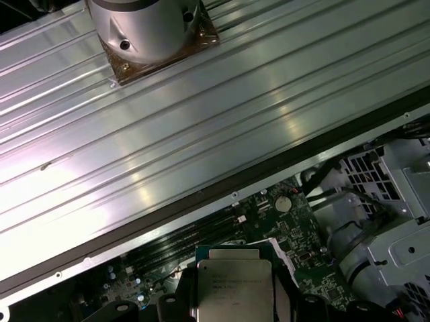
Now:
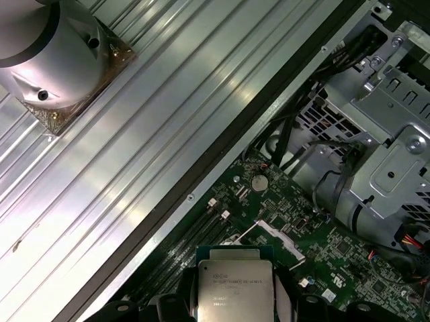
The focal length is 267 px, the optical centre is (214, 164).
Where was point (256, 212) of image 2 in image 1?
[269, 228]
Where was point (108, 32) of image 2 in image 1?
[203, 12]
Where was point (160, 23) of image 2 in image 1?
[252, 22]
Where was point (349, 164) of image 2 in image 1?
[376, 223]
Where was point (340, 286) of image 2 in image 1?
out of view
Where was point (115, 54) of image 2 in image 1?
[201, 34]
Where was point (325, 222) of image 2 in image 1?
[327, 264]
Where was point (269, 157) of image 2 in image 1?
[300, 185]
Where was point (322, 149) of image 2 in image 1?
[352, 198]
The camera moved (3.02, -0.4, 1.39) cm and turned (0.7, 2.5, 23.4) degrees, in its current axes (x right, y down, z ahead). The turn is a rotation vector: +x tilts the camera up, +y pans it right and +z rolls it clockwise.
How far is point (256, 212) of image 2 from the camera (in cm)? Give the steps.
Match in image 1: (269, 228)
Lens distortion: small
Without the rotation = (269, 228) rotated by (-0.7, -2.5, -23.4) degrees = (279, 206)
Parallax in x = 279 - 256 = 23 px
Pixels from centre = 279 - 214 = 65 px
Depth = (focal length × move right - pixels from centre × move ahead) / parallax = (267 × 3.02 - 65 × 1.39) / 23 = (806.34 - 90.35) / 23 = 715.99 / 23 = 31.1 cm
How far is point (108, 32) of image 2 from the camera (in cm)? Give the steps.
Match in image 1: (203, 12)
Lens distortion: small
Without the rotation = (203, 12) rotated by (-0.7, -2.5, -23.4) degrees = (133, 34)
Parallax in x = 133 - 108 = 25 px
Pixels from centre = 133 - 214 = -81 px
Depth = (focal length × move right - pixels from centre × move ahead) / parallax = (267 × 3.02 - (-81) × 1.39) / 25 = (806.34 - (-112.59)) / 25 = 918.93 / 25 = 36.8 cm
